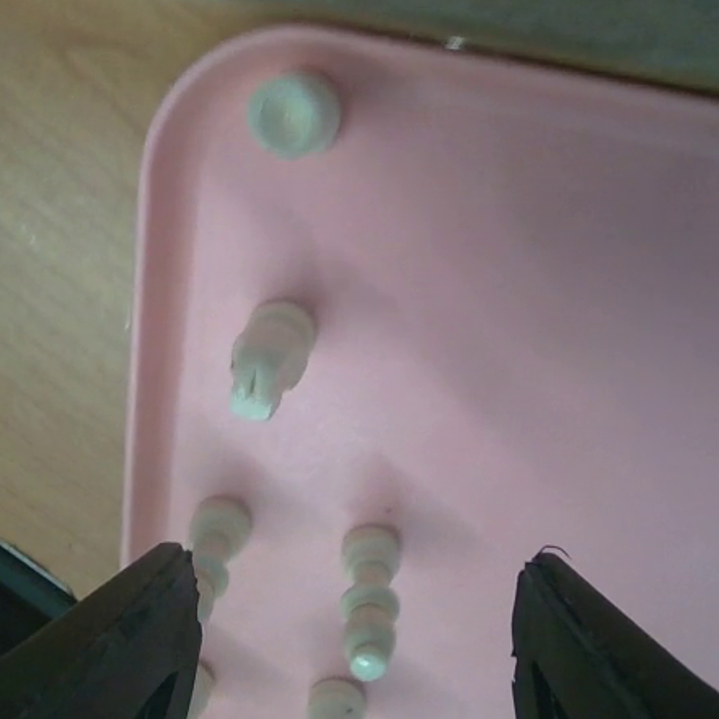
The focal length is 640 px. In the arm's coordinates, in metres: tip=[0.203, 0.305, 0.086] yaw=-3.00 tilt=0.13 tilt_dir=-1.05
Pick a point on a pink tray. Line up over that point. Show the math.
Pink tray: at (648, 344)
Spot straight below the gripper: (377, 401)
Gap right in the image: about 0.065 m
Gap up in the image: about 0.017 m
Image right, in the arm's axes = (cos(yaw), sin(yaw)) = (cos(-3.00), sin(-3.00)) = (-0.990, -0.141)
Image up, in the arm's axes = (-sin(yaw), cos(yaw)) = (0.141, -0.990)
Move = gap right * image right + gap up * image up = 0.065 * (-0.990, -0.141) + 0.017 * (0.141, -0.990) = (-0.062, -0.026) m
New position = tip + move = (0.203, 0.305) + (-0.062, -0.026) = (0.141, 0.279) m
Length of the move = sqrt((-0.062)^2 + (-0.026)^2) = 0.067 m
Lined up before moving (within 0.02 m)? 0.067 >= 0.02, so no
